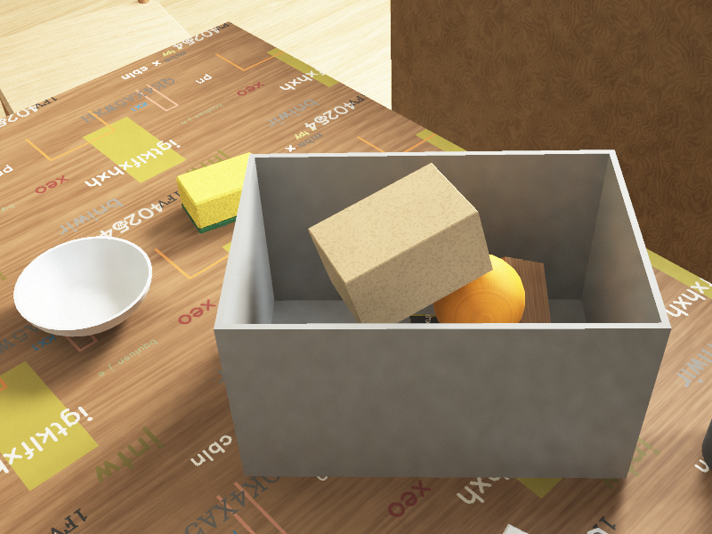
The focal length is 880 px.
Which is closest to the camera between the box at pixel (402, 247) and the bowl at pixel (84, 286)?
box
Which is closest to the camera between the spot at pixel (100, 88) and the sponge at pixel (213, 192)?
sponge at pixel (213, 192)
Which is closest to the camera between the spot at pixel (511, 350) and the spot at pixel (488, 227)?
spot at pixel (511, 350)
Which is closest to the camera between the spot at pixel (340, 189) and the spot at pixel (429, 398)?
spot at pixel (429, 398)
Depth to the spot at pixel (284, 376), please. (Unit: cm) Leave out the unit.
61.7
